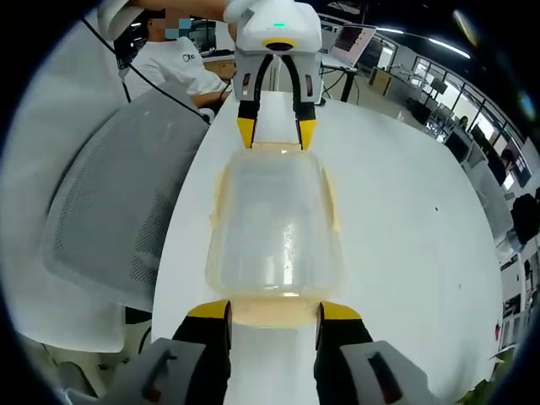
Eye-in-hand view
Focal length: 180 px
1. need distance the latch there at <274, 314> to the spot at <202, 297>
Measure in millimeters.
about 130 mm
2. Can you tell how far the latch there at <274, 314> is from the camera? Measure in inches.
about 4.6 in
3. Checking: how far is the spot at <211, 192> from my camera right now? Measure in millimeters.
about 287 mm
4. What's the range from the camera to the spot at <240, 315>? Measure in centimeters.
about 11.8 cm
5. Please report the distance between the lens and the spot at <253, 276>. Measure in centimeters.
about 19.5 cm
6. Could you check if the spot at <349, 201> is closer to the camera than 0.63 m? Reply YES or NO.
YES
